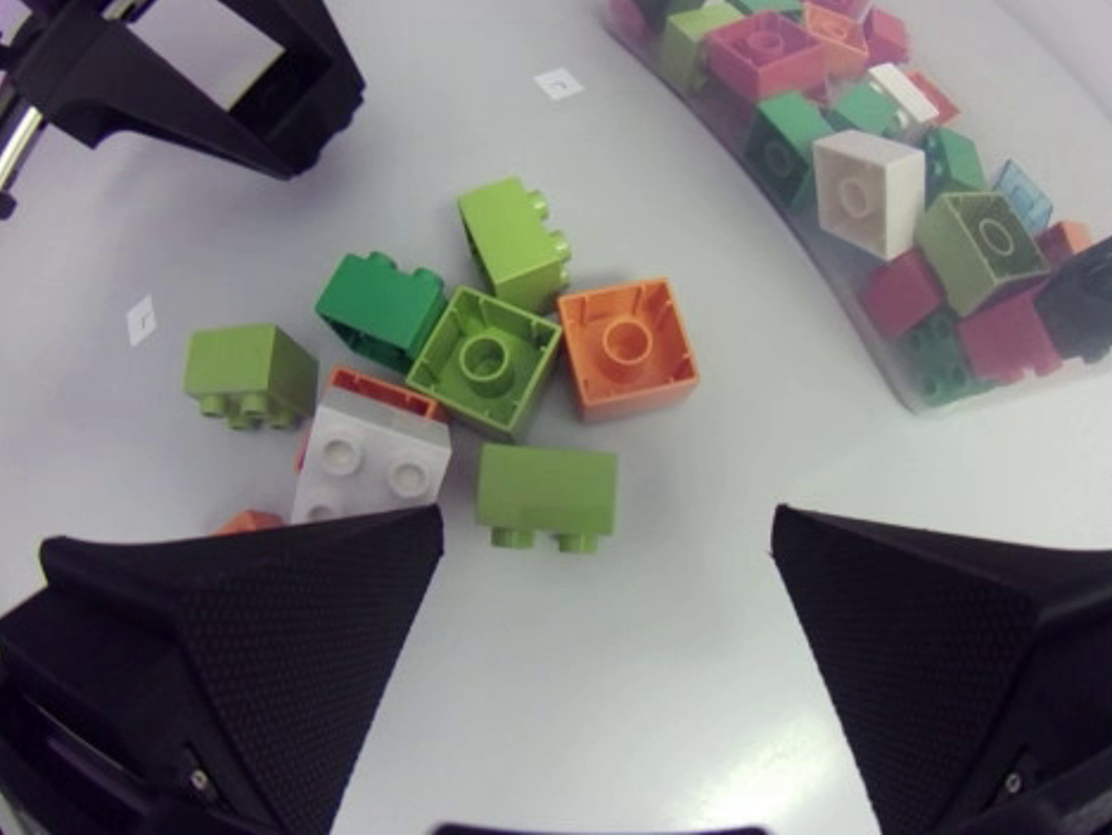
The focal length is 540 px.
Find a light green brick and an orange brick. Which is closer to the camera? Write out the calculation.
Light green brick: at (546, 494), depth ≈ 11.9 cm
Orange brick: at (634, 345), depth ≈ 14.8 cm
Comparison: 11.9 < 14.8
Closer to the camera: light green brick
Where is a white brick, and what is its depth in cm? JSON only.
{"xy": [373, 466], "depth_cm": 10.7}
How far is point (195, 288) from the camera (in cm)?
15.9
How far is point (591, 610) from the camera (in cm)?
14.0
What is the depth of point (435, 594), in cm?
13.8
